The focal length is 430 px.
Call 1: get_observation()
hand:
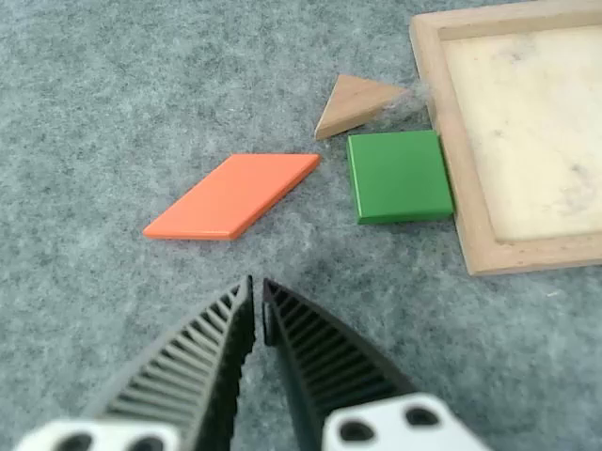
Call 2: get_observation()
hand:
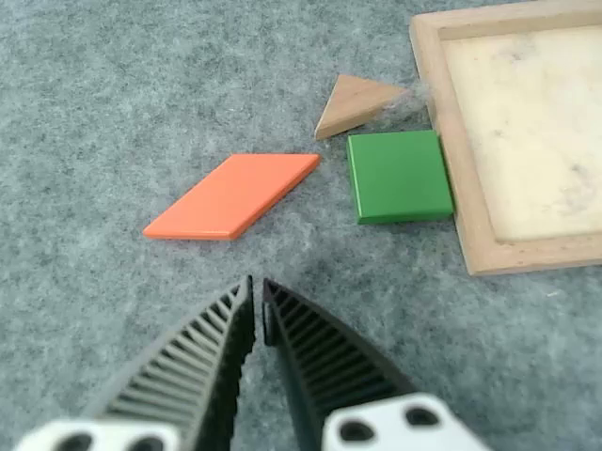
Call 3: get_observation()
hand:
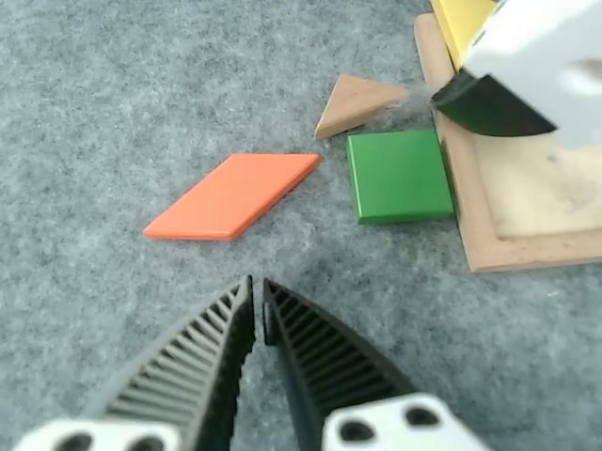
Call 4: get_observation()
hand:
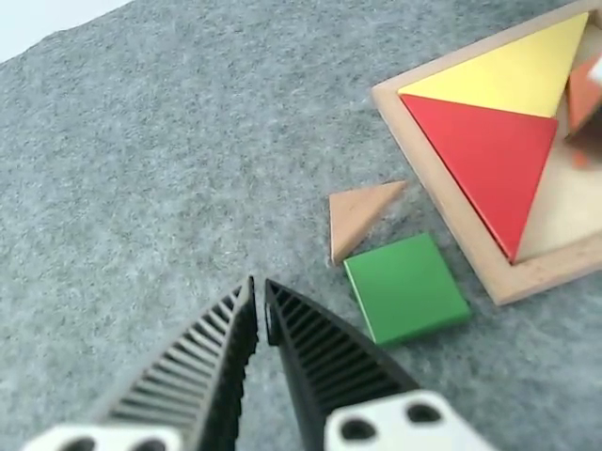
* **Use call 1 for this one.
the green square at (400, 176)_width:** 1.3 inches
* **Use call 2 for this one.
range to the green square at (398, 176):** 6.1 inches
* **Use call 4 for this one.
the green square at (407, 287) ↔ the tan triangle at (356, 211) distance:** 1.6 inches
